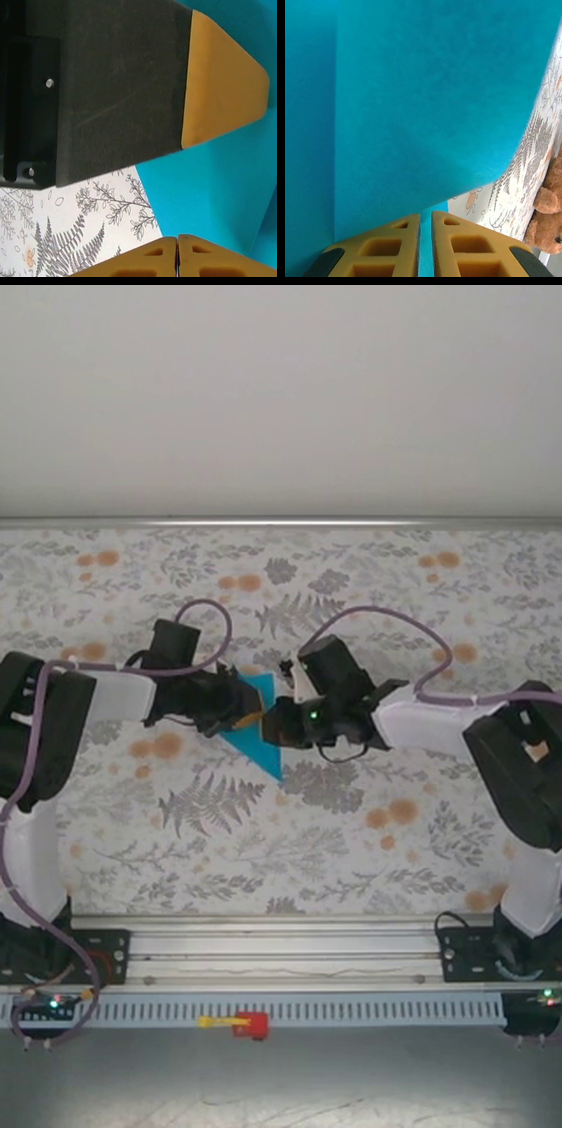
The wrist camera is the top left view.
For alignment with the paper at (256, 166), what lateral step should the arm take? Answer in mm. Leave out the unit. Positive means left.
-31
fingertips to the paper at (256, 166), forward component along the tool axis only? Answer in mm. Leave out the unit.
29
